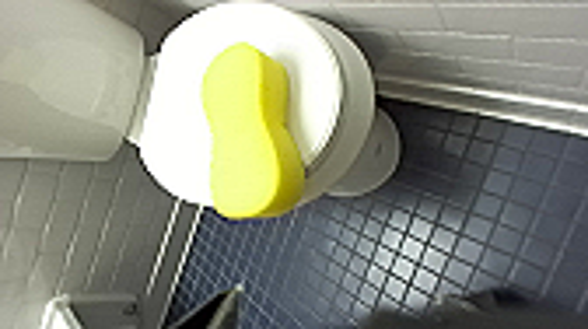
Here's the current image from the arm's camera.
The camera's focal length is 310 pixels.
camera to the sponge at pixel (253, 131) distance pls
It's roughly 37.7 centimetres from the lens.
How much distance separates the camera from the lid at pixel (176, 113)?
The depth is 60.4 centimetres.
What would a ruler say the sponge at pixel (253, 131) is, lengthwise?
Around 22.4 centimetres, longest side.
